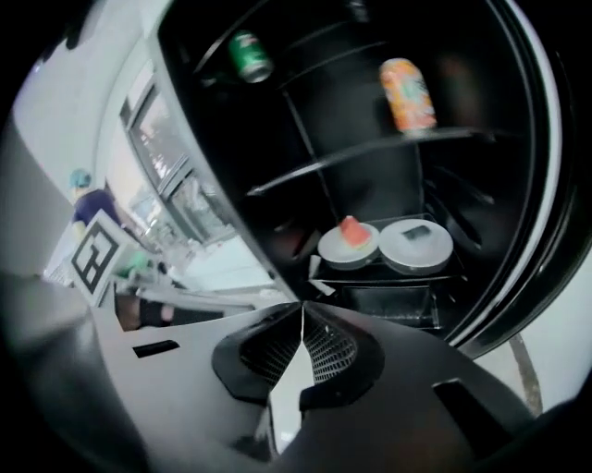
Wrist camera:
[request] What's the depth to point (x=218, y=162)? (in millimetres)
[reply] Roughly 150 mm from the viewpoint.
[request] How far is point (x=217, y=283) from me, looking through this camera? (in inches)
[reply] Approximately 36.9 in.
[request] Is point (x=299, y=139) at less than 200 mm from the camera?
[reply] nope
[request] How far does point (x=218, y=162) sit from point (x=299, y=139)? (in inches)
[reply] Around 8.5 in, point to point.
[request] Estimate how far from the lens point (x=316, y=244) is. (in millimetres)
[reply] I'd estimate 332 mm.
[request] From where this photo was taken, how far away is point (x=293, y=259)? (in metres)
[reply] I'd estimate 0.256 m.
